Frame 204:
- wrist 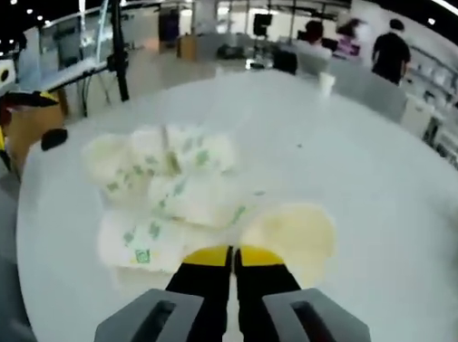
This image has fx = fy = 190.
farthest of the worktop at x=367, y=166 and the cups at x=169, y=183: the worktop
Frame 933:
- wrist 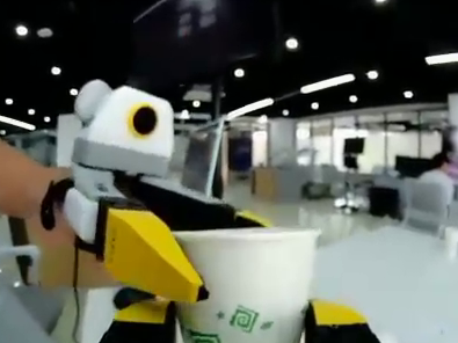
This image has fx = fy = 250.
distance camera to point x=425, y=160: 383 cm
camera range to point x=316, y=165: 577 cm
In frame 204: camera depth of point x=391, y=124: 58 cm
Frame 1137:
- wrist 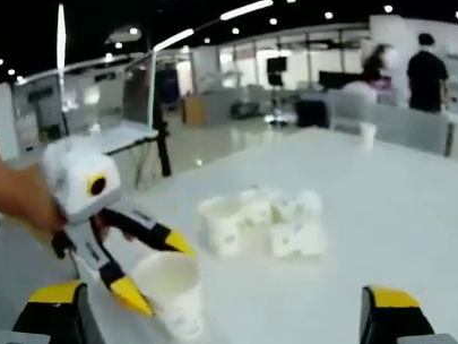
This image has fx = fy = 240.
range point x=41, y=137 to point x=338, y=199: 658 cm
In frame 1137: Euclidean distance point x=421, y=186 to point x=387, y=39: 484 cm
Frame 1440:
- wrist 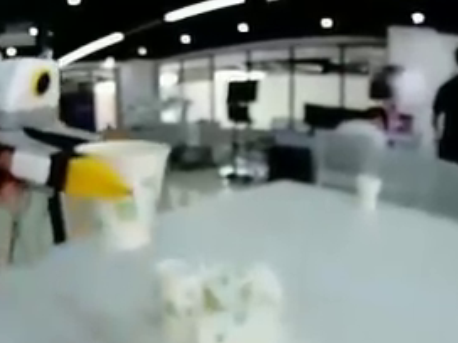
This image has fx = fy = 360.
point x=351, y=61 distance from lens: 540 cm
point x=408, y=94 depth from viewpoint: 293 cm
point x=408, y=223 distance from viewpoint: 86 cm
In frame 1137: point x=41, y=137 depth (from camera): 468 cm
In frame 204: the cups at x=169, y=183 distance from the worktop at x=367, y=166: 41 cm
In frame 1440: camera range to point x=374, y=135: 238 cm
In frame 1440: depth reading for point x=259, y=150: 591 cm
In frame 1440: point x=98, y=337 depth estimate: 37 cm
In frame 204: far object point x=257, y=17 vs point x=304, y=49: point x=257, y=17
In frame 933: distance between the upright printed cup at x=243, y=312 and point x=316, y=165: 607 cm
